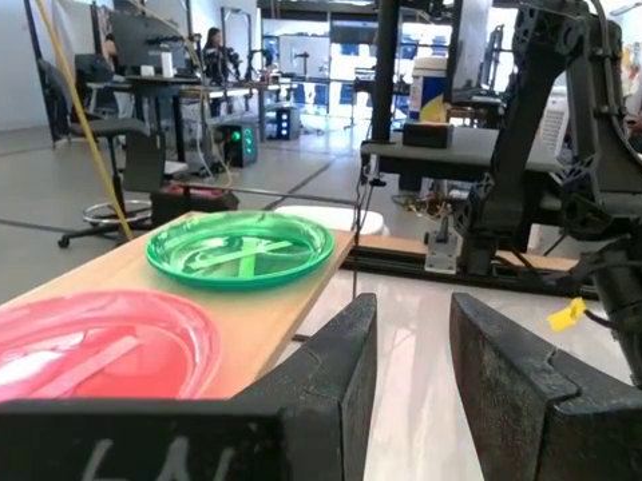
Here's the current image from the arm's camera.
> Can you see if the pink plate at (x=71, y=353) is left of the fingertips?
Yes.
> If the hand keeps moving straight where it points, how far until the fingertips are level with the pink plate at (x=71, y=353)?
About 12.0 cm.
